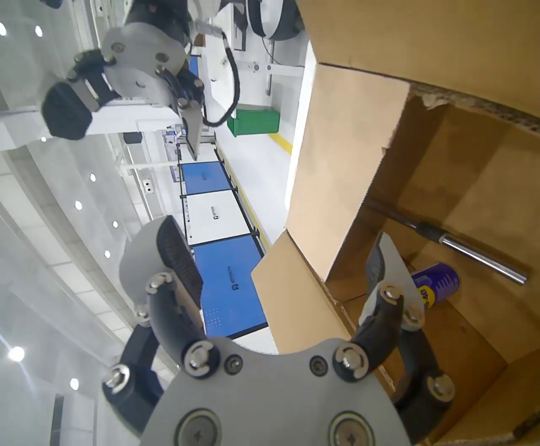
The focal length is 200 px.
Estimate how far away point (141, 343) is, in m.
0.072
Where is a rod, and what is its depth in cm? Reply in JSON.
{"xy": [481, 254], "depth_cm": 20.9}
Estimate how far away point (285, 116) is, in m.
1.839
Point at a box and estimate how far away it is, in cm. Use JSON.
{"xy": [345, 169], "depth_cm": 19.4}
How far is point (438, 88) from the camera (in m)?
0.111
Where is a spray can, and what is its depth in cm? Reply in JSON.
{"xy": [434, 285], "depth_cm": 23.3}
